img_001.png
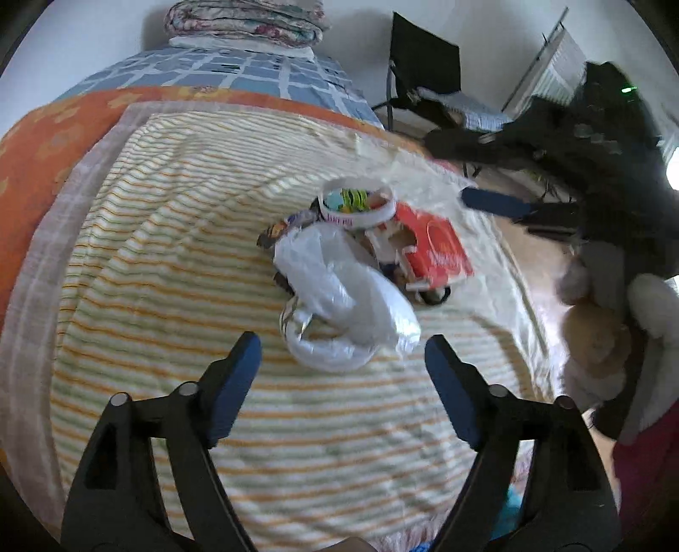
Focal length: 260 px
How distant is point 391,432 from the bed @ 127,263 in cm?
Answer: 22 centimeters.
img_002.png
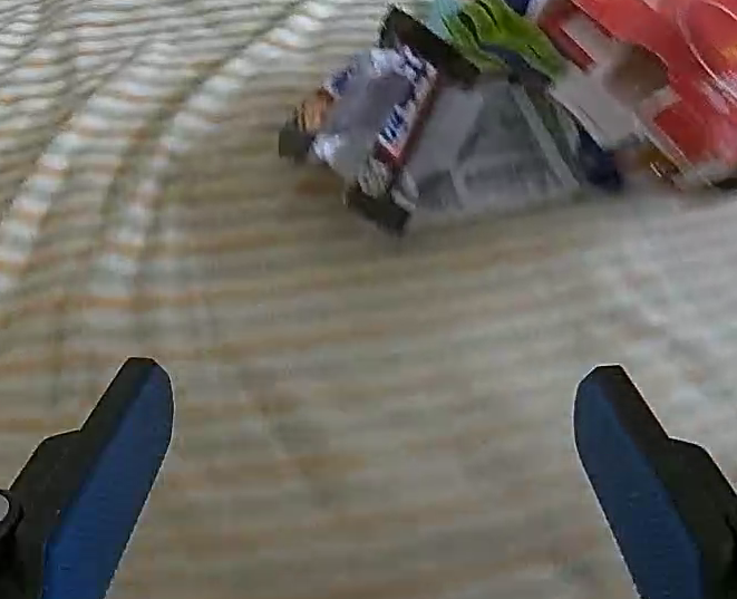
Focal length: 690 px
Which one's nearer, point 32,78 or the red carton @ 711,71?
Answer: The red carton @ 711,71.
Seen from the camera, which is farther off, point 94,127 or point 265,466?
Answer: Point 94,127.
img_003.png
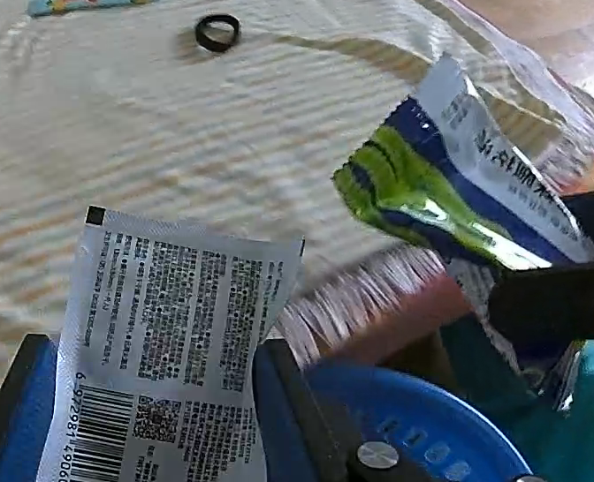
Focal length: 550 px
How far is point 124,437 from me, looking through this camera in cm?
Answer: 11 centimeters.
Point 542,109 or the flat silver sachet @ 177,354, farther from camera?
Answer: Point 542,109.
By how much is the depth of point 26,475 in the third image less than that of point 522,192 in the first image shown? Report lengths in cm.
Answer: 188 centimeters.
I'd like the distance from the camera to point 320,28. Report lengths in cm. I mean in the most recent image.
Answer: 38 centimeters.
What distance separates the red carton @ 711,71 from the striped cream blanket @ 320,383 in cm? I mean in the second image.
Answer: 16 centimeters.
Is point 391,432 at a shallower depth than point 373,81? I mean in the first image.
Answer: Yes.
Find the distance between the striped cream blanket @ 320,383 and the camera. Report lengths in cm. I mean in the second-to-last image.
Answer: 19 centimeters.
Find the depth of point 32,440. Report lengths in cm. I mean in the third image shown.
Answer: 8 centimeters.
